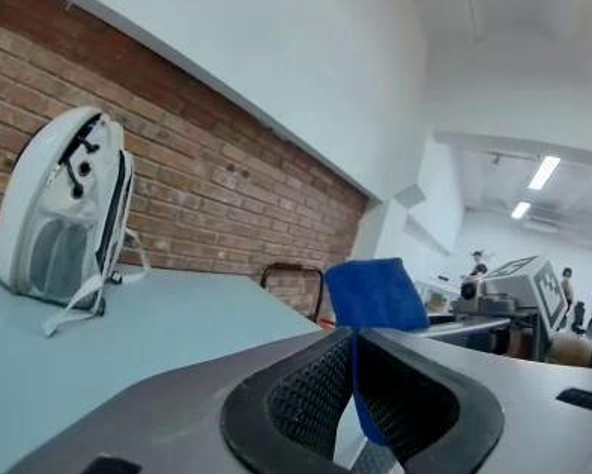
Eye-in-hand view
Input: Find the distance between the cloth @ <373, 294> and the camera. Report lengths in centimeters.
Output: Roughly 15.5 centimetres
Input: What's the range from the camera to the point at <469, 83>? Report lengths in centimeters.
Output: Roughly 129.9 centimetres
Input: Is the point at <368, 170> less than 300 centimetres from the camera?
Output: Yes
Input: Which sits in front relative to the camera, the point at <208, 255> or the point at <489, 142>?
Output: The point at <208, 255>
Input: How much distance separates the camera from the point at <499, 133>? Report lengths in centimeters.
Output: Roughly 114.1 centimetres
